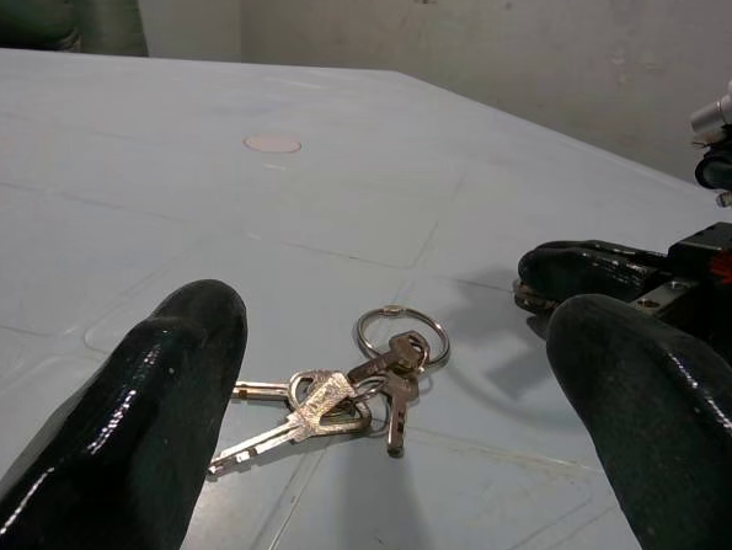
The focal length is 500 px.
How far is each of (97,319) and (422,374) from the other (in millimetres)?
138

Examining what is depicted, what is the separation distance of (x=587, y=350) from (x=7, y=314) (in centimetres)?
21.9

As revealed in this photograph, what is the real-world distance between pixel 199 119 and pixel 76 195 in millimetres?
194

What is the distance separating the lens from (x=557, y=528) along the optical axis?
0.524 ft

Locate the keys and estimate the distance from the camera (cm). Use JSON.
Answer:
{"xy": [321, 404], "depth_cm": 17.8}

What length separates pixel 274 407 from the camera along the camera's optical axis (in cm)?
18.3

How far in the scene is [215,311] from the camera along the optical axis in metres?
0.087

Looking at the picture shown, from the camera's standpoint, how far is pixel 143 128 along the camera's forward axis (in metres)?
0.429

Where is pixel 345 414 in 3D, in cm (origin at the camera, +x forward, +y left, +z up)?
(18.2, 0.7, -5.0)

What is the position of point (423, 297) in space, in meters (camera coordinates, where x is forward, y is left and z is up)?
(0.260, -0.030, -0.011)

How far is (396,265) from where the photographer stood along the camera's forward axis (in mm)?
284

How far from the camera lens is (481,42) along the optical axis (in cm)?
86.3

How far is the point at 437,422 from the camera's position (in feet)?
0.623

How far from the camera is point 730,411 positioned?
0.205ft

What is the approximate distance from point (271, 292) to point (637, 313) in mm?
183

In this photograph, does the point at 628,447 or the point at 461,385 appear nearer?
the point at 628,447

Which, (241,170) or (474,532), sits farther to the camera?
(241,170)

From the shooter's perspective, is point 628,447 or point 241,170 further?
point 241,170
